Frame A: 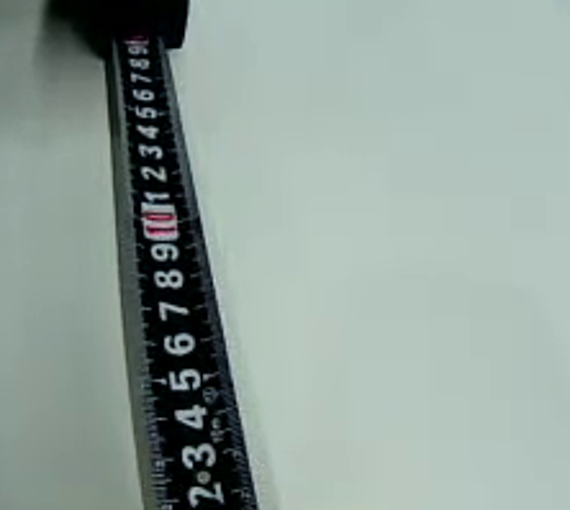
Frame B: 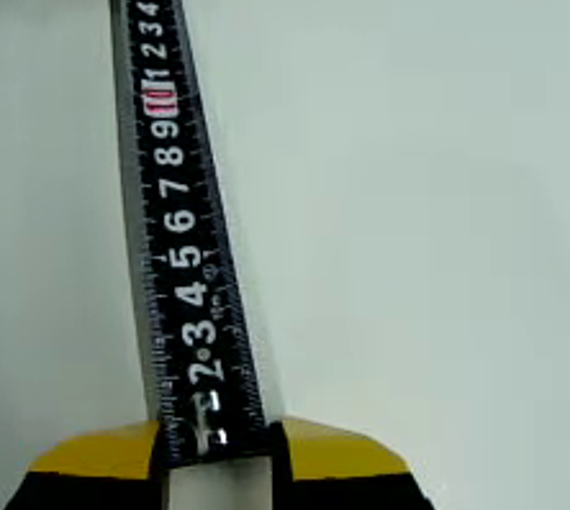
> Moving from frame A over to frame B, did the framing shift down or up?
Down.
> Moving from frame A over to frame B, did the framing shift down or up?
Down.
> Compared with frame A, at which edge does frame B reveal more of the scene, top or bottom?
Bottom.
